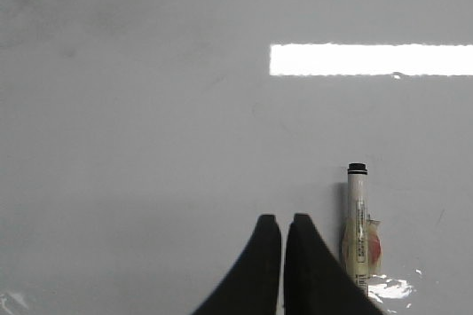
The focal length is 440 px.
- Give the lateral move that would center the gripper on the white marker near column 356, row 230. Measure in millimetres. Return JSON. Count right as positive.
- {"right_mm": 56}
- Measured only along the gripper's pointing direction, how far away from the fingertips is the white marker near column 356, row 230? Measure in millimetres. Return JSON.
- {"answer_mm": 181}
